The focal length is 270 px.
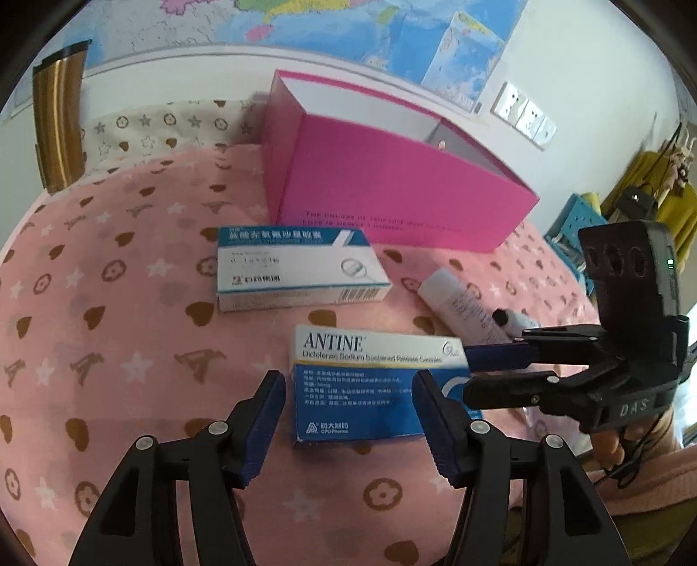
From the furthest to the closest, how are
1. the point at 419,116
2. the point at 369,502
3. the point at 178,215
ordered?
the point at 419,116, the point at 178,215, the point at 369,502

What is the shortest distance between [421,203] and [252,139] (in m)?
0.274

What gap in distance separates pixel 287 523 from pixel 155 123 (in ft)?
1.492

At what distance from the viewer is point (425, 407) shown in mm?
96

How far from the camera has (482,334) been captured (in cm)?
18.1

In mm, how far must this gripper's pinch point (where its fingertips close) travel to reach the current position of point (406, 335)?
43

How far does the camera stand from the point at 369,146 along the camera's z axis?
0.156m

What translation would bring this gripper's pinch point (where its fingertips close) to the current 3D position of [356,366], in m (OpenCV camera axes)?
(0.004, -0.005, 0.000)

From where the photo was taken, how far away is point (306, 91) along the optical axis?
0.277m

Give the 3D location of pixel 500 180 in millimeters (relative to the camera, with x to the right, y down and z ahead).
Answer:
(145, -121, 208)

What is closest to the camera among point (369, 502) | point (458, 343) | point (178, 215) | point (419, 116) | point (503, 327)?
point (369, 502)

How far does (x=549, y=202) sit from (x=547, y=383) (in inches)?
34.43

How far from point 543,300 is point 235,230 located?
374mm

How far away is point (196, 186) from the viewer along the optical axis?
0.220 metres

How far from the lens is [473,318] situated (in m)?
0.185

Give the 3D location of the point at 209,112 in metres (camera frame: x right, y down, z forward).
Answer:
(-0.195, -0.268, 0.261)

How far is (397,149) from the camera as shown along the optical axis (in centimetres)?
16.2

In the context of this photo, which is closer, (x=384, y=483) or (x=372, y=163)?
(x=384, y=483)

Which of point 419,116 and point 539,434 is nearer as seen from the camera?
point 539,434

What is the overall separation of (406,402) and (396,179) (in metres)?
0.157

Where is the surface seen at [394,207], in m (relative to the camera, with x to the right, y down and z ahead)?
(0.037, -0.083, 0.212)

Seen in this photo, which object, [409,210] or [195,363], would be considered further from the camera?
[409,210]

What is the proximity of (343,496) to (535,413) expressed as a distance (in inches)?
6.77

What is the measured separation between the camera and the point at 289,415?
12.7 centimetres

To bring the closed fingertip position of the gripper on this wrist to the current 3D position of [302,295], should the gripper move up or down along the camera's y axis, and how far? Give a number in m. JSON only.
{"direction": "up", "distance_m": 0.041}

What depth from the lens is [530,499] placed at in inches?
1.95

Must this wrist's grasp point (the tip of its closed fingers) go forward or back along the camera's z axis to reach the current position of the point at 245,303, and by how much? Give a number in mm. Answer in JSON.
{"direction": "forward", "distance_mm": 23}
